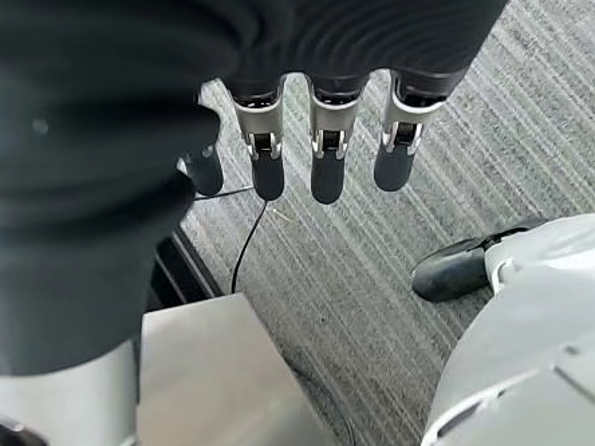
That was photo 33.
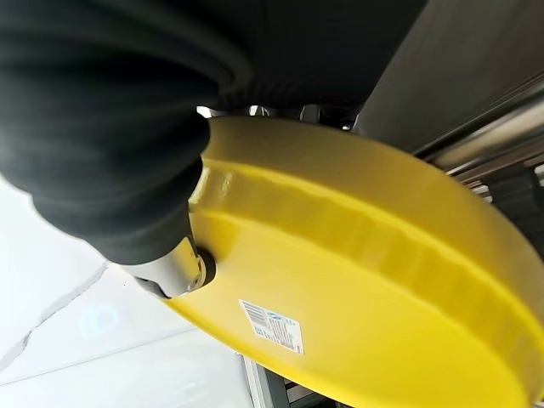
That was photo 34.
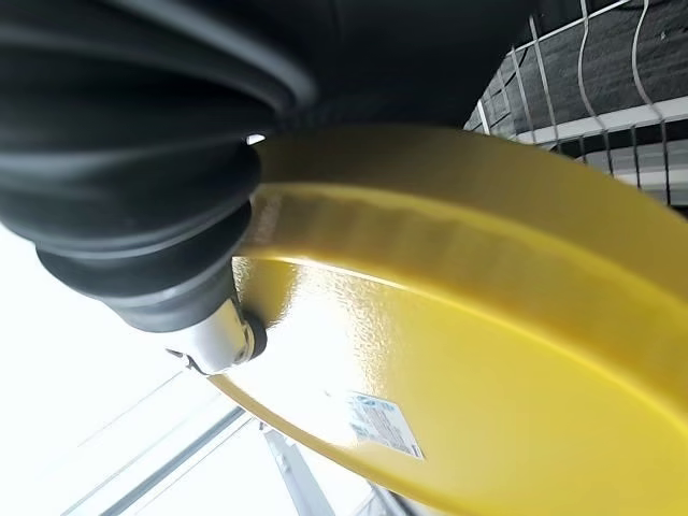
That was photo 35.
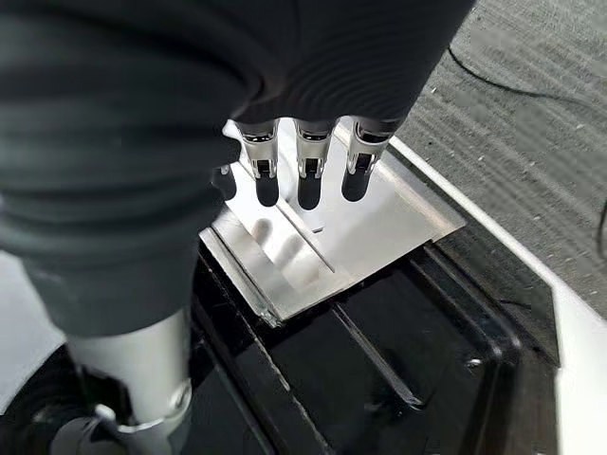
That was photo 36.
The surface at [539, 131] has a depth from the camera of 523 mm.
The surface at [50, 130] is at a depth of 38 mm.
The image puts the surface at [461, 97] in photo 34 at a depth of 102 mm.
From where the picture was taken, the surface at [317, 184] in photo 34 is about 72 mm away.
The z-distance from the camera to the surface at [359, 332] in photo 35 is 142 mm.
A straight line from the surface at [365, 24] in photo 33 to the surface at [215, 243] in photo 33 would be 679 mm long.
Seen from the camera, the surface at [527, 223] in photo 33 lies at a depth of 587 mm.
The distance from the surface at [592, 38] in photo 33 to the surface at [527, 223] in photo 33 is 258 mm.
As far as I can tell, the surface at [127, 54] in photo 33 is 49 mm from the camera.
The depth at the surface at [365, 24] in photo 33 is 72 mm.
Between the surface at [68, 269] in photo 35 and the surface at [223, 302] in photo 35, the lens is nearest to the surface at [68, 269] in photo 35.
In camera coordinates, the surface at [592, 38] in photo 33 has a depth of 582 mm.
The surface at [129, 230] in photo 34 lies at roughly 61 mm from the camera.
